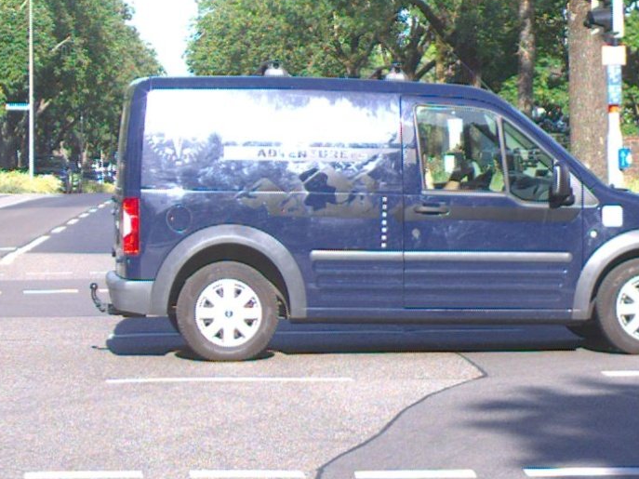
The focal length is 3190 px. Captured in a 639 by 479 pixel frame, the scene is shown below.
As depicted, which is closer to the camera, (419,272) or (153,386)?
(153,386)

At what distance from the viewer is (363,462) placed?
1408cm

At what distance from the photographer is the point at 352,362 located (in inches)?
791

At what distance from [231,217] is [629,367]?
104 inches

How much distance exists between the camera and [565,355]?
66.7 ft

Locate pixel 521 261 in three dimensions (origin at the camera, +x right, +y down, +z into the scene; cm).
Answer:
(128, 14, 2017)

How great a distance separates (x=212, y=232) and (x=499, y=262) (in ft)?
6.03

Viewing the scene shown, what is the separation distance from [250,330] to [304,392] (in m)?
2.12

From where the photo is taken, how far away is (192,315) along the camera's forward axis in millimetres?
19914

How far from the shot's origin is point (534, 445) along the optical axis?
48.3 ft

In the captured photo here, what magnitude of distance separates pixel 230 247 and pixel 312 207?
576 mm

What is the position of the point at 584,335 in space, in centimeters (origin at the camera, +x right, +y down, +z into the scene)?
(171, 61, 2069)

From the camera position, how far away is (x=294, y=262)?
20.0 m

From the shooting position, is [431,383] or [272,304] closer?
[431,383]

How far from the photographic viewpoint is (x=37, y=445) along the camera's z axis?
1468cm

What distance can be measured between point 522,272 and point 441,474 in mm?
6733

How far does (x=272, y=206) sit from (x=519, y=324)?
1733mm

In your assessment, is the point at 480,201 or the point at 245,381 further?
the point at 480,201

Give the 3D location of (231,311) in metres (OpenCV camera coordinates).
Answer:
(-0.55, 0.44, 19.95)

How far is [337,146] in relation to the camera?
20.0 metres

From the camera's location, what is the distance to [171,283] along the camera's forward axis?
19937 mm
